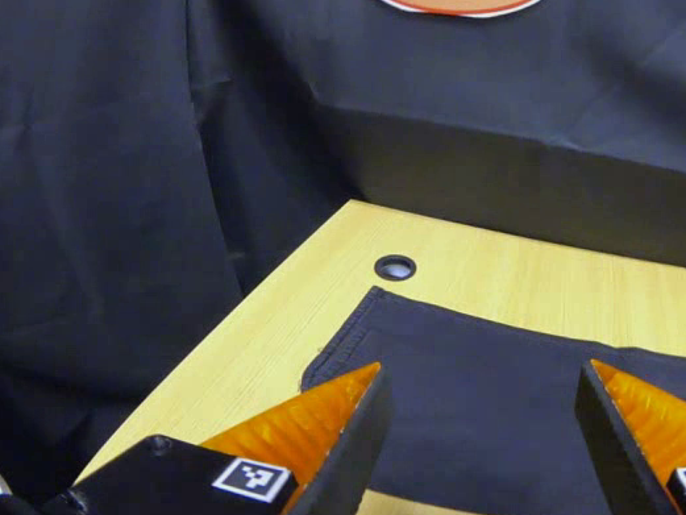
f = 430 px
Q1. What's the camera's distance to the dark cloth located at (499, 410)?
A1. Roughly 34.0 centimeters.

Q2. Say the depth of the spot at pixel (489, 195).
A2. Roughly 50.7 centimeters.

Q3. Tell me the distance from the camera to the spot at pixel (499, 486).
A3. Approximately 27.7 centimeters.

